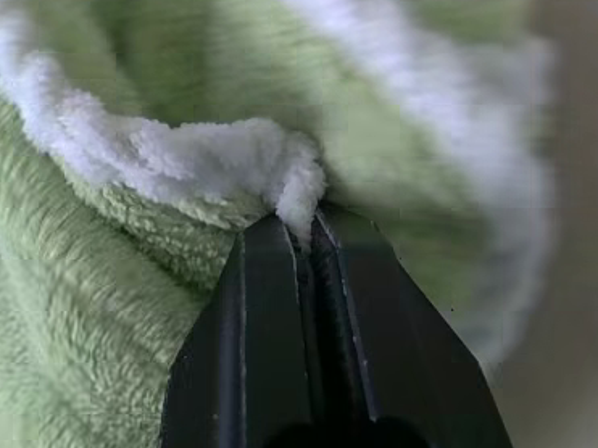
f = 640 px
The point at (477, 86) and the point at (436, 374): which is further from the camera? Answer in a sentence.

It's the point at (477, 86).

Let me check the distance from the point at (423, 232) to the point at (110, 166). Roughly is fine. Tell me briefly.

Around 43 millimeters.

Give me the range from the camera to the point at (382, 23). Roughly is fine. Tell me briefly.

85 millimeters.

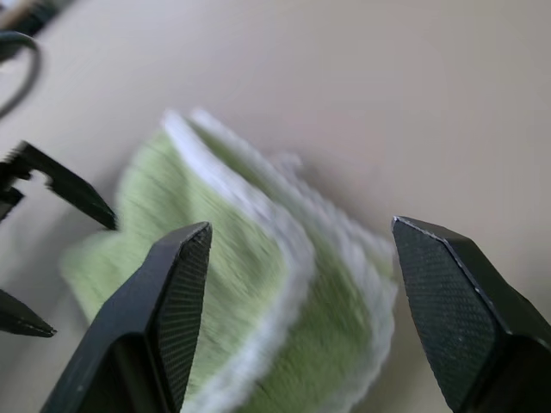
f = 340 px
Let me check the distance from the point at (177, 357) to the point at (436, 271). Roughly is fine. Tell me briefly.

Around 60 millimeters.

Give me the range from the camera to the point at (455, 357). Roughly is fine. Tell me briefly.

69 millimeters.

